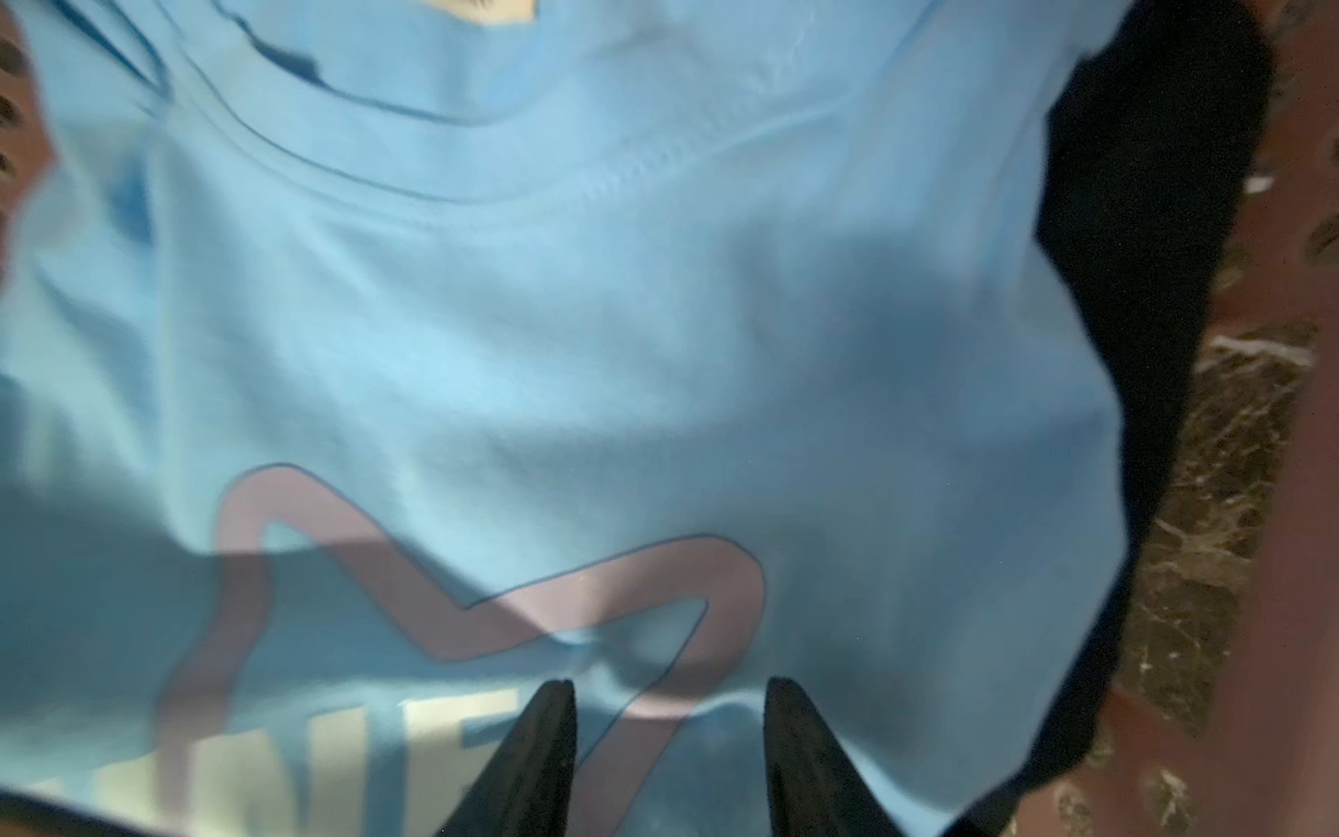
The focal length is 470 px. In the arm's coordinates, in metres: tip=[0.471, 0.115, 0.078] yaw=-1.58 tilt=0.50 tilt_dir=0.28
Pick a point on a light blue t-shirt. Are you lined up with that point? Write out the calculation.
Light blue t-shirt: pixel (546, 347)
Where the gripper would land: (670, 679)
Gap right in the picture: about -0.030 m
Gap up in the picture: about 0.069 m
Picture right, in the arm's axes = (cos(yaw), sin(yaw)) = (cos(-1.58), sin(-1.58)) = (-0.009, -1.000)
Picture up, in the arm's axes = (-sin(yaw), cos(yaw)) = (1.000, -0.009)
Move = gap right * picture right + gap up * picture up = -0.030 * (-0.009, -1.000) + 0.069 * (1.000, -0.009) = (0.069, 0.029) m
Goal = tip + move = (0.471, 0.115) + (0.069, 0.029) = (0.540, 0.144) m
Distance to move = sqrt(0.069^2 + 0.029^2) = 0.075 m
Lined up (within 0.02 m)? 0.075 >= 0.02, so no
